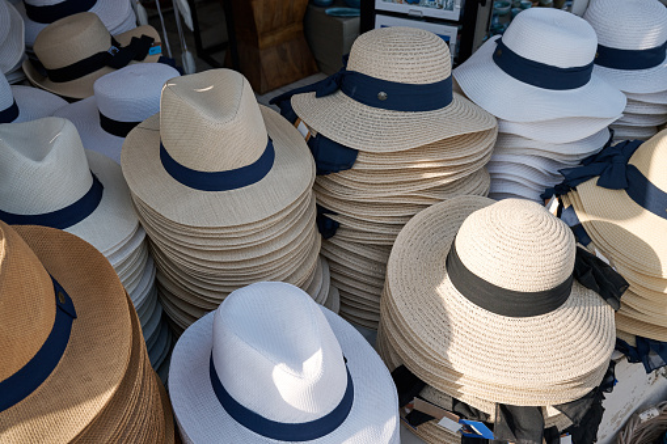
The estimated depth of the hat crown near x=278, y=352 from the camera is 1.23 m.
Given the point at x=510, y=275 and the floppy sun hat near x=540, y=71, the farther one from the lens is the floppy sun hat near x=540, y=71.
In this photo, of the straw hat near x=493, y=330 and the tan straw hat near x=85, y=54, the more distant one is the tan straw hat.
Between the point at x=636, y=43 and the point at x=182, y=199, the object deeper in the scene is the point at x=636, y=43.
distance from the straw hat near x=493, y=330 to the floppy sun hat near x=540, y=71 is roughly 0.65 m
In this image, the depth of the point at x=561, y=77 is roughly 1.74 m.
